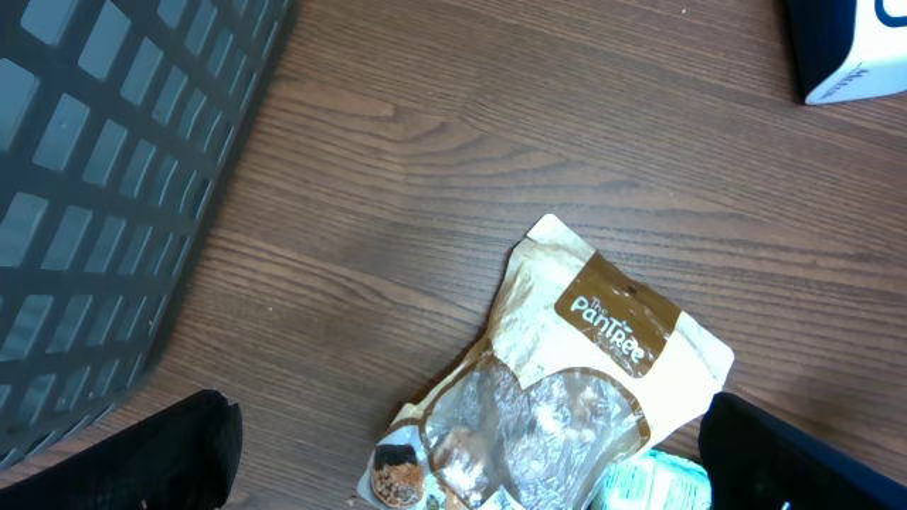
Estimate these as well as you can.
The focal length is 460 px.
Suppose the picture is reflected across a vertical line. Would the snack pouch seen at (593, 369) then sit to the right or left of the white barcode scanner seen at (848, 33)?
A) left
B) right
B

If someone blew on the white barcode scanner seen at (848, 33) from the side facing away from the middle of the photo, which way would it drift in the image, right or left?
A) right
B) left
B

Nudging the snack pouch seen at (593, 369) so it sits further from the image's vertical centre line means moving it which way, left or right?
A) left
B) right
B

